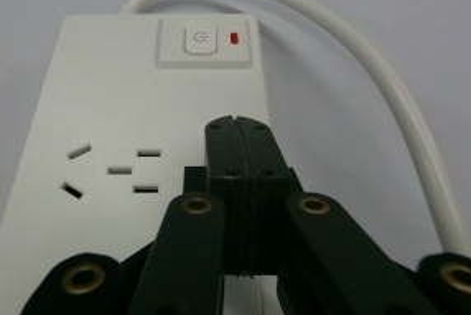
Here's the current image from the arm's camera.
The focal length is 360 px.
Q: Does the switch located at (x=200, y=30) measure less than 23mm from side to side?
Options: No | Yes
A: Yes
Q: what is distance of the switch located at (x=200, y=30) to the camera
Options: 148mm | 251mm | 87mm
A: 148mm
